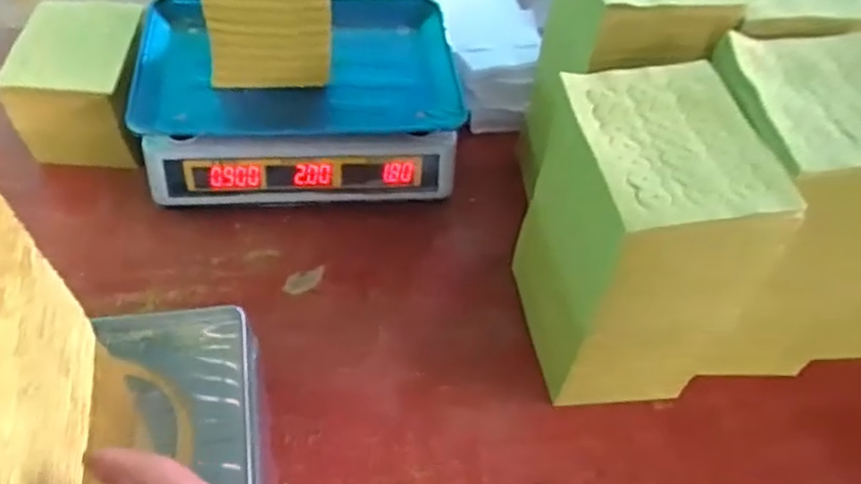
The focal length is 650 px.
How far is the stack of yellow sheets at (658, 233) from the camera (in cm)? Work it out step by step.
Endpoints: (658, 67), (658, 400)
Real span ≈ 27.6 cm
Span in the image = 400 - 67 = 333 px
Distance = focal length · real span / span in the image = 650 · 27.6 / 333 = 53.9 cm
